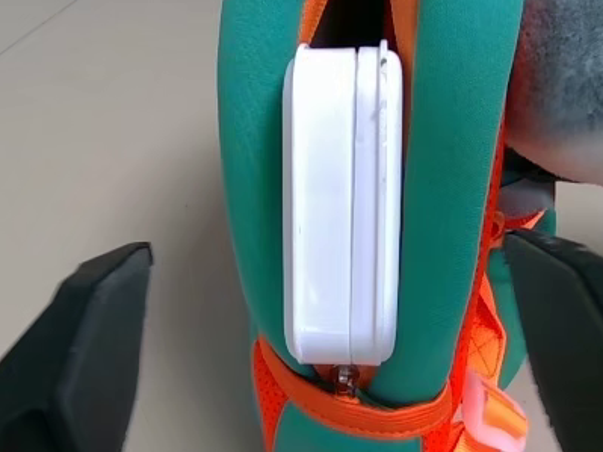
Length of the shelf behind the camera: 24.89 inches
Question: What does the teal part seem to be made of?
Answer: Soft, padded fabric.

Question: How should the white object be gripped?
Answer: Gently, across its narrow sides.

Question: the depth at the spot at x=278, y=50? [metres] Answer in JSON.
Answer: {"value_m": 0.165}

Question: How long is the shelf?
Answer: The shelf is 24.89 inches long.

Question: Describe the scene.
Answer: A glossy white rectangular object rests on a teal, padded item with orange trim and straps. Dark gripper fingers show at the left and right edges, and a rounded grey object is at the upper right. The surface behind is a plain, pale grey-beige.

